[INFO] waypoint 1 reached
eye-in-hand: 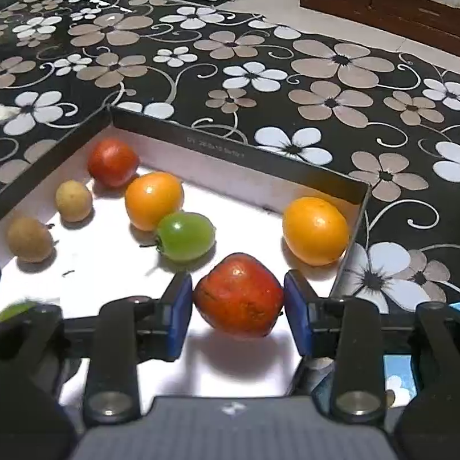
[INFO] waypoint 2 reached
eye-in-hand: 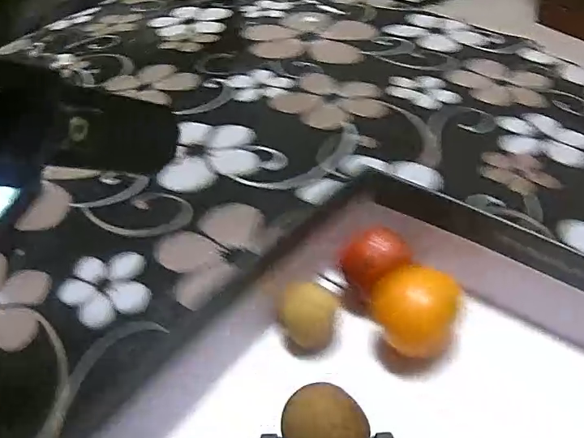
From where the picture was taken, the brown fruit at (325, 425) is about 14.4 centimetres away.
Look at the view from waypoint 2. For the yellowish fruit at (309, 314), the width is 2.3 centimetres.
